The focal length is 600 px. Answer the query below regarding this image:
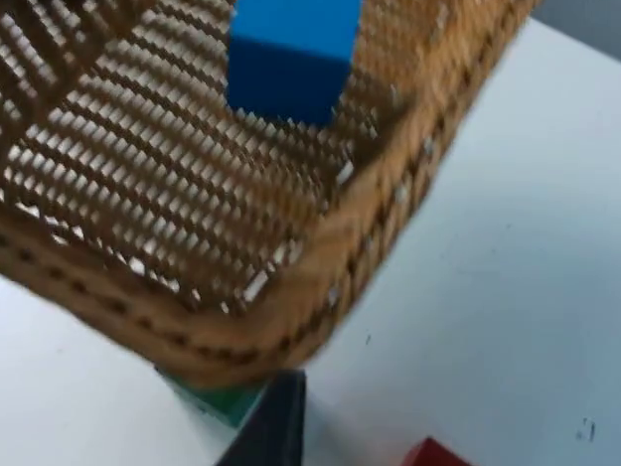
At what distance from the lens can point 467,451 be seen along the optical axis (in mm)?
360

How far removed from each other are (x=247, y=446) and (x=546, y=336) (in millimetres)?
353

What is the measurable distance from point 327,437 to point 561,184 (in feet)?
0.83

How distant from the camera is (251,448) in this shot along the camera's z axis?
0.273ft

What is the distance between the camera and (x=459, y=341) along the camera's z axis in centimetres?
39.1

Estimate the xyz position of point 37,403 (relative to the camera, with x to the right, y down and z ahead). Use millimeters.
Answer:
(-164, 103, 365)

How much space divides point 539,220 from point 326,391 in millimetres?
197

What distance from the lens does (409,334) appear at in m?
0.39

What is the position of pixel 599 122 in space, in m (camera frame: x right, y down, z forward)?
(0.224, -0.085, 0.477)

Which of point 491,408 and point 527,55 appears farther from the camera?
point 527,55

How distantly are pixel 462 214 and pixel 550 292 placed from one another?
0.08 meters

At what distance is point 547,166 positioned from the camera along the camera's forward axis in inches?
17.99

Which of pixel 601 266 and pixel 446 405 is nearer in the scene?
pixel 446 405

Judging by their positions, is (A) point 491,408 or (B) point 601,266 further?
(B) point 601,266

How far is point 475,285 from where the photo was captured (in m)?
0.41

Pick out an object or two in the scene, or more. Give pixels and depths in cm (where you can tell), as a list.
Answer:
- red cube [433, 461]
- blue cube [290, 55]
- green cube [220, 401]: 32.1 cm

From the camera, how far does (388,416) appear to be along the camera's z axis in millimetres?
368

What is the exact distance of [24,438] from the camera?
355 mm
